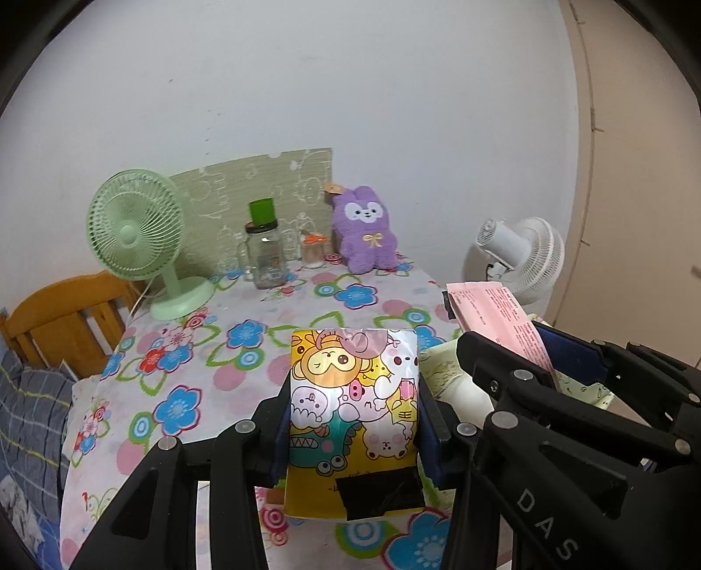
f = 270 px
I need to know which of the green lid at pixel [261, 208] and the green desk fan at pixel [135, 212] is farther from the camera.
Answer:
It would be the green lid.
What's the straight distance from the green lid at pixel [261, 208] over to the floral cloth at pixel [186, 379], in mm? No need to be exact.
Answer:
Looks like 348 mm.
How wide is the purple plush bunny at pixel [361, 218], so I know how far to open the claw, in mm? No need to be exact.
Answer:
Close to 120 mm.
What's the distance between the purple plush bunny at pixel [361, 218] and the green desk fan at pixel [135, 212], in mm? No need to be exact.
Answer:
My estimate is 477 mm.
which one is more distant the purple plush bunny at pixel [361, 218] or the floral cloth at pixel [186, 379]
Answer:
That would be the purple plush bunny.
